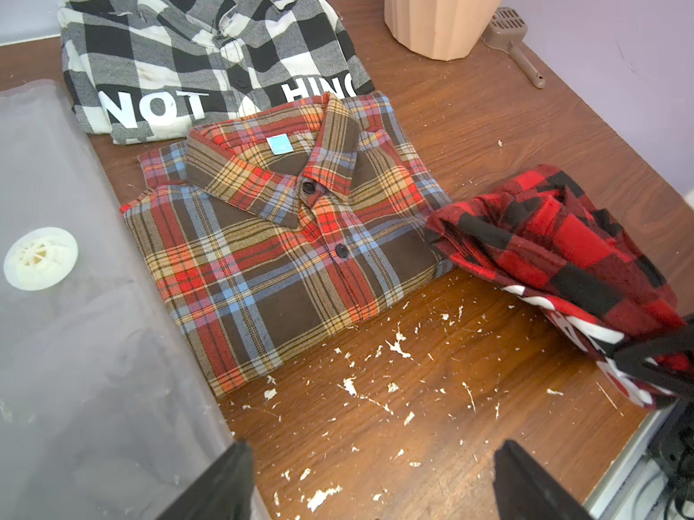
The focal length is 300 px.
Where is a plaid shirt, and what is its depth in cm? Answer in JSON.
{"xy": [283, 247], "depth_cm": 27.4}
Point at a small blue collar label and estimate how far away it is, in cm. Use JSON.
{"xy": [280, 145], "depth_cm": 29.7}
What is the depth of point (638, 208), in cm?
42.8
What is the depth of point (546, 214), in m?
0.232
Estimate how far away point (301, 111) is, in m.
0.312
